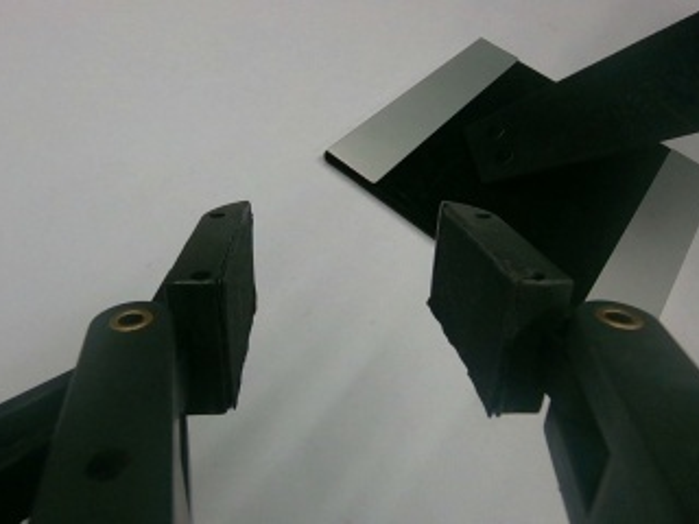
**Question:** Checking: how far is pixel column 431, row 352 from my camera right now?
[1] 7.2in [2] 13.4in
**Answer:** [1] 7.2in

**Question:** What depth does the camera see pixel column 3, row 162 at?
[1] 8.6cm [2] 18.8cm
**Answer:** [2] 18.8cm

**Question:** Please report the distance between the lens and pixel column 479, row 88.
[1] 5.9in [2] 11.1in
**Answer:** [2] 11.1in

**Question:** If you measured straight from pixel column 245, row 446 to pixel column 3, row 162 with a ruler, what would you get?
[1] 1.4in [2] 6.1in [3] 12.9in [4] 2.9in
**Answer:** [2] 6.1in

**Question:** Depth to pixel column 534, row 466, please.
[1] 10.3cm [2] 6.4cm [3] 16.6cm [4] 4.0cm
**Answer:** [3] 16.6cm

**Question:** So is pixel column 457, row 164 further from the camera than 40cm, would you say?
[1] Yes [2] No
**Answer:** [2] No

